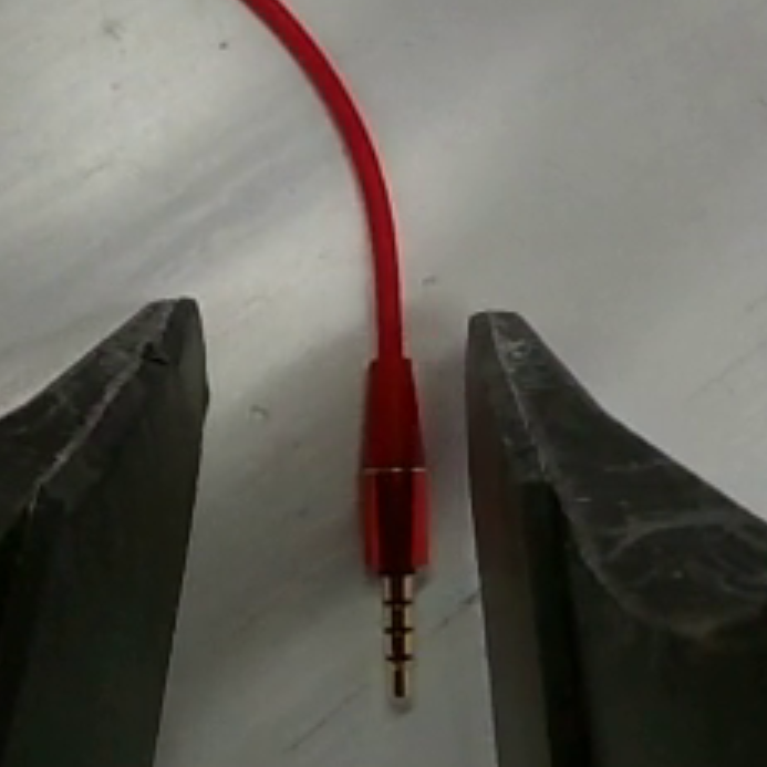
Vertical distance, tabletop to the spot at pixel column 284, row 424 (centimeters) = 0
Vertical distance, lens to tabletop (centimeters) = 16
